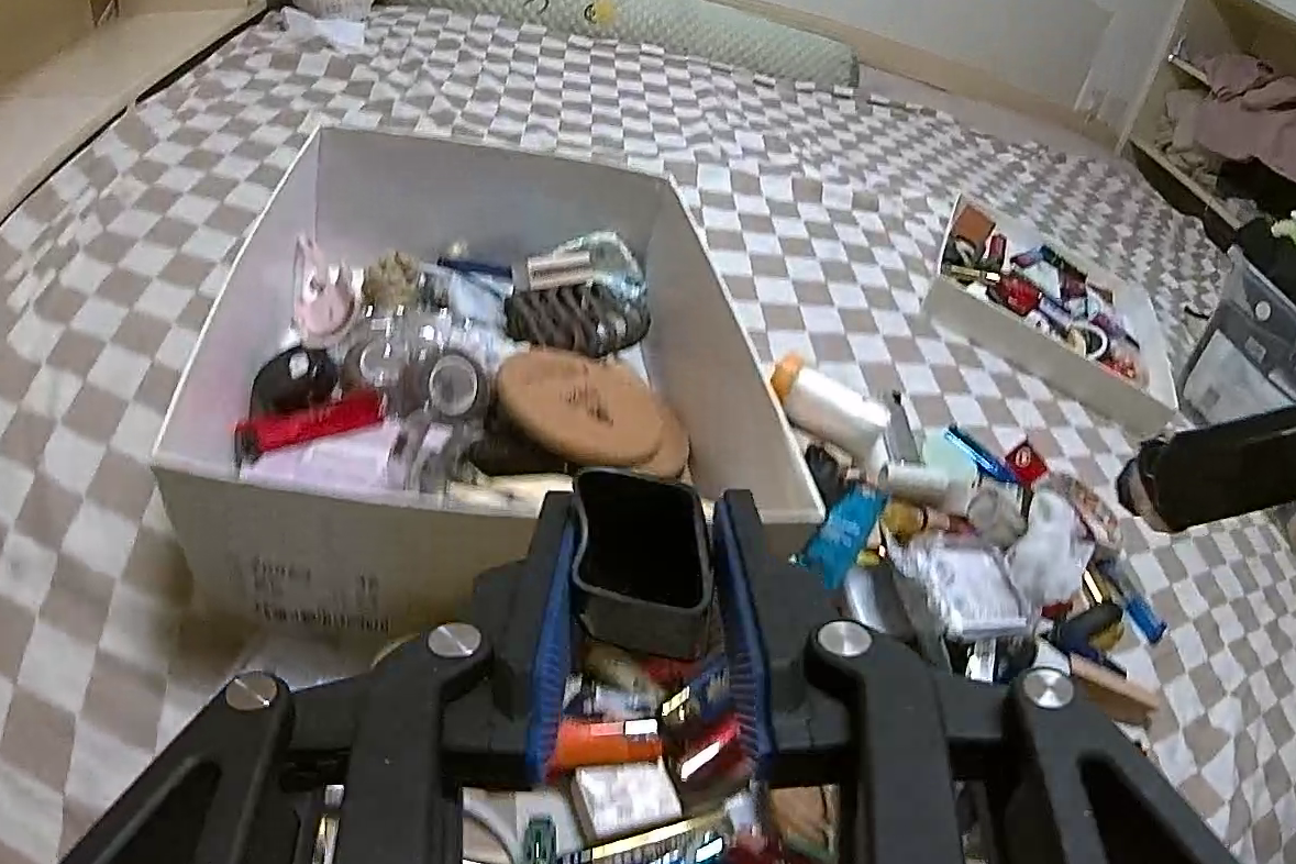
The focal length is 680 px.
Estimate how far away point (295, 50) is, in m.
0.742
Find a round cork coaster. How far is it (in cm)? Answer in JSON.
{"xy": [590, 412], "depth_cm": 36.2}
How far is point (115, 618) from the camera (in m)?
0.221
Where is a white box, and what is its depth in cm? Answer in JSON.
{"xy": [383, 566], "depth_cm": 23.3}
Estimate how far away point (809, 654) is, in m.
0.076
